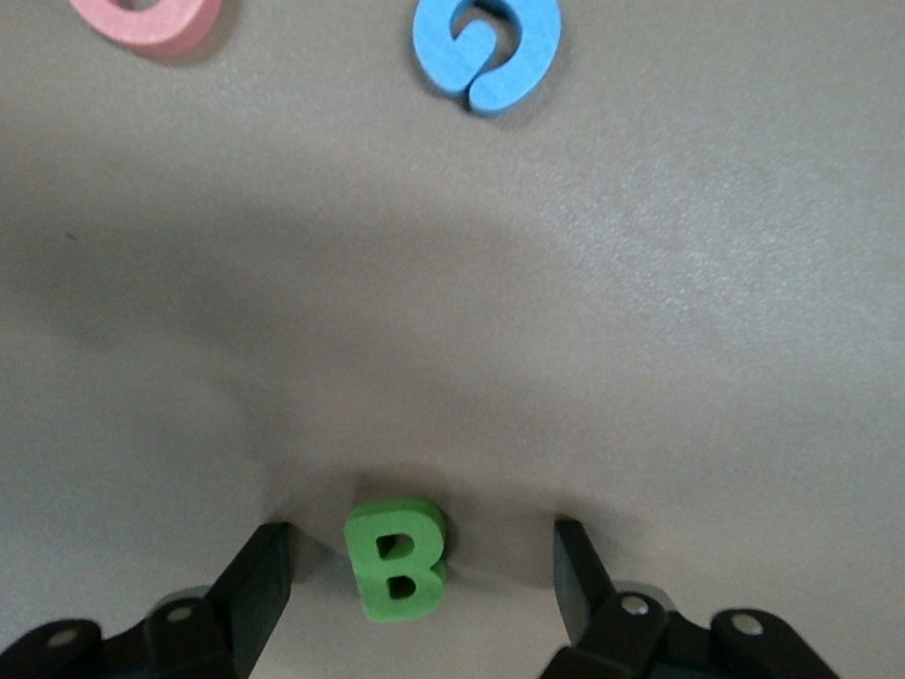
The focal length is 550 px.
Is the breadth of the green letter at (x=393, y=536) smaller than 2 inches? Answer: yes
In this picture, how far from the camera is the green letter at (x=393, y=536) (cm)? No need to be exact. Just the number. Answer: 14
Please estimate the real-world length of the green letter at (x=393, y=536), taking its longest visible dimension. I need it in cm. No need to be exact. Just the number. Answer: 3
